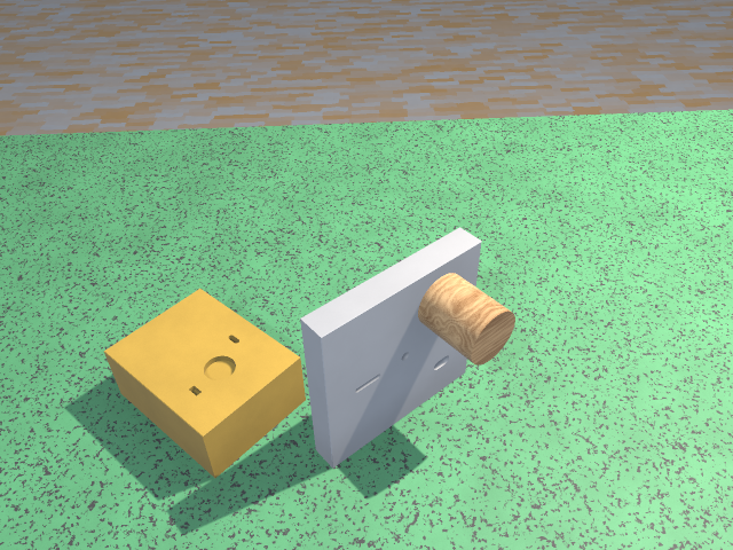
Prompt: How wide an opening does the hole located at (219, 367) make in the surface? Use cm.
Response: 2.4 cm

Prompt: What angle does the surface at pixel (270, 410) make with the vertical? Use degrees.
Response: 0°

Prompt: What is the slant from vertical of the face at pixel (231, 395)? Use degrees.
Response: 90°

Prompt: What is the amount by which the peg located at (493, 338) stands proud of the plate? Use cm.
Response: 5.0 cm

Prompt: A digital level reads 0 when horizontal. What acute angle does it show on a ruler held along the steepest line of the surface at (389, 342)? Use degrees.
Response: 90°

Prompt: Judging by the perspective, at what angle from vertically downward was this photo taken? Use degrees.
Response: 49°

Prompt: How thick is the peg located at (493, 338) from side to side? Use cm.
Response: 4.2 cm

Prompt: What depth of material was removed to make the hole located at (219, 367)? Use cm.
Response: 0.5 cm

